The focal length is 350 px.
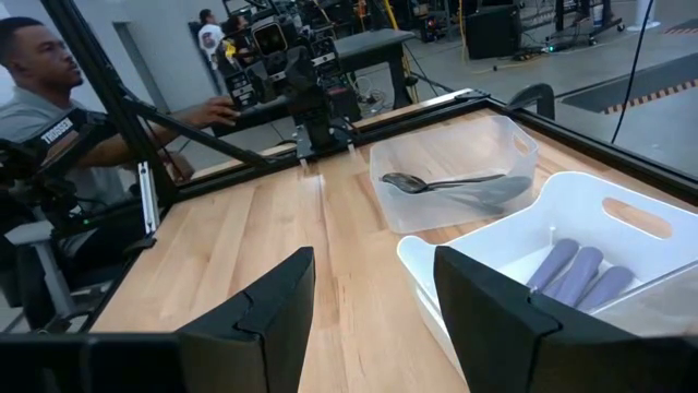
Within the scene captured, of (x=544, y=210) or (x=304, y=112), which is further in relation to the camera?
(x=304, y=112)

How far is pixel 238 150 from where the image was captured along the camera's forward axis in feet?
2.52

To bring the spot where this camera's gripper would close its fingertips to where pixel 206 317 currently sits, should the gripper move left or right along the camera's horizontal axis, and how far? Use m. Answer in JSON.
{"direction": "left", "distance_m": 0.036}

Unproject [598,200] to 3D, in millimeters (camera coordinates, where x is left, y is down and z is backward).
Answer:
(-223, 1, -313)

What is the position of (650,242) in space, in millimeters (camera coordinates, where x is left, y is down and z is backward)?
(-240, 35, -277)

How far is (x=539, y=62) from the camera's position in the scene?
3.56m

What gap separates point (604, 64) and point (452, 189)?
354.3 centimetres

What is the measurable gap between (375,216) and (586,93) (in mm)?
2945

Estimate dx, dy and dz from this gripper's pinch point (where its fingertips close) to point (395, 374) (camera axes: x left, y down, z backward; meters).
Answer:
(-0.029, 0.129, -0.185)

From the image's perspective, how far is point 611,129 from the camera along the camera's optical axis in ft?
7.02

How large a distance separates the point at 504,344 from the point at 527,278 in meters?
0.31

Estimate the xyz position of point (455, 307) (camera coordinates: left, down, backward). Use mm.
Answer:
(-28, 28, -91)

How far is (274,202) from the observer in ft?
2.12

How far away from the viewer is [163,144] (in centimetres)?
75.8

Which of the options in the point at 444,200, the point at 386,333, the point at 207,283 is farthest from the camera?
the point at 207,283

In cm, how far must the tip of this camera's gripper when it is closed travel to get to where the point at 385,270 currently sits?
30.9

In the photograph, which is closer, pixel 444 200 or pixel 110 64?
pixel 444 200

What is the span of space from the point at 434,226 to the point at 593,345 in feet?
1.35

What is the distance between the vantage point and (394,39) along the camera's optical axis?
1160mm

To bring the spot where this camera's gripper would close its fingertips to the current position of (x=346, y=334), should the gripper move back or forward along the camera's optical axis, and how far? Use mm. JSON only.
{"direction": "forward", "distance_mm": 234}

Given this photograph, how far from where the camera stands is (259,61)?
1.786ft

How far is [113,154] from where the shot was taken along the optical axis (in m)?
0.79

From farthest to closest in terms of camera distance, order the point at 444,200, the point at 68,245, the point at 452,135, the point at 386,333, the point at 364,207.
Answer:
the point at 68,245 → the point at 452,135 → the point at 364,207 → the point at 444,200 → the point at 386,333

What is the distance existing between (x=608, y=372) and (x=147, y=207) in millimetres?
793

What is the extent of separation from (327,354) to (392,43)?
3.517 feet

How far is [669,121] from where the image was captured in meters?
2.04

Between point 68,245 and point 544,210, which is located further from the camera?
point 68,245
